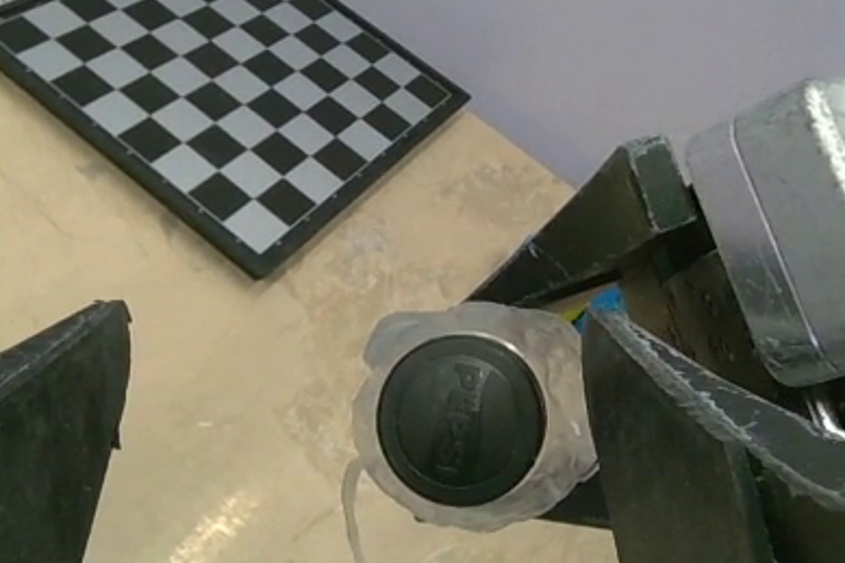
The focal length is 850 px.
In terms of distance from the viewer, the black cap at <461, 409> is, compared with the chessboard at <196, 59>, closer.
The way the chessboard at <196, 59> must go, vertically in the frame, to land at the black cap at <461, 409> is down.
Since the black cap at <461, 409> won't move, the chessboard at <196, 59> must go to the right in the image to meet it.
